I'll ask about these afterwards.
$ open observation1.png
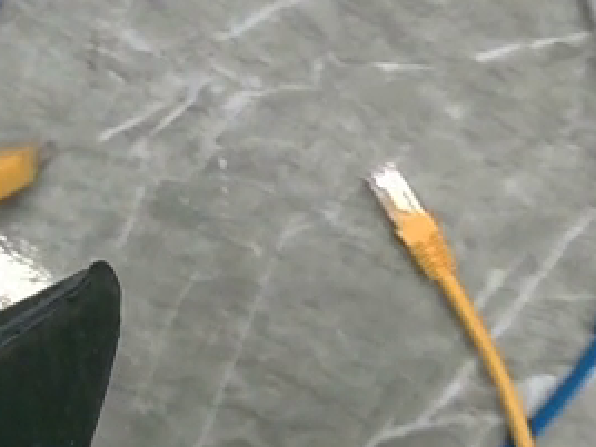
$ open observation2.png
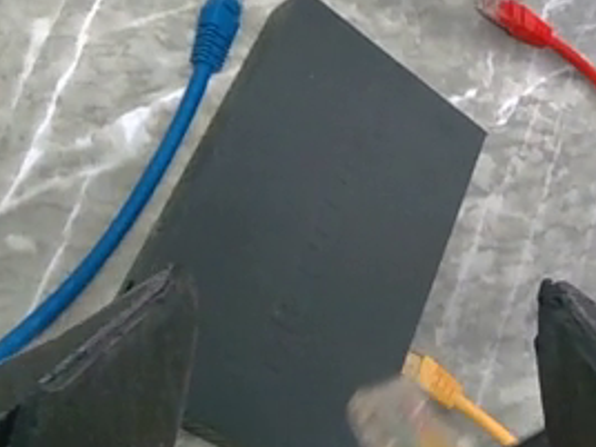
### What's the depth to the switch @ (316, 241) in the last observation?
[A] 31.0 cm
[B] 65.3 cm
[A] 31.0 cm

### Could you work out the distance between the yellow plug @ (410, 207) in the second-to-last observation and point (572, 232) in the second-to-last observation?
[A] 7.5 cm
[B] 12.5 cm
[A] 7.5 cm

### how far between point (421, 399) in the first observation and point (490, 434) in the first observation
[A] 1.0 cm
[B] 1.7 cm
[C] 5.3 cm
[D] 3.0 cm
[D] 3.0 cm

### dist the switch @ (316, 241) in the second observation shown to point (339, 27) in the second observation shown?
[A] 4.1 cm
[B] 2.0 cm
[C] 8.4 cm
[C] 8.4 cm

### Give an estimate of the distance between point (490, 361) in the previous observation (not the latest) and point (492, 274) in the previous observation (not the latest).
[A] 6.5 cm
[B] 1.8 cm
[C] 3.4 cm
[C] 3.4 cm

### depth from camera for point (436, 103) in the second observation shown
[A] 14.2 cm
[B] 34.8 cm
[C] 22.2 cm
[B] 34.8 cm

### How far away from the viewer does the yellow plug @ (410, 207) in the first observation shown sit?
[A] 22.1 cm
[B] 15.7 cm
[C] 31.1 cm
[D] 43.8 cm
[C] 31.1 cm

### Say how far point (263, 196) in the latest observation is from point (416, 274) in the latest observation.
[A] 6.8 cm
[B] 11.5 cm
[A] 6.8 cm

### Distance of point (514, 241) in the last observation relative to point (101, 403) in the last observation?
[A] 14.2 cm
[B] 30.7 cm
[B] 30.7 cm

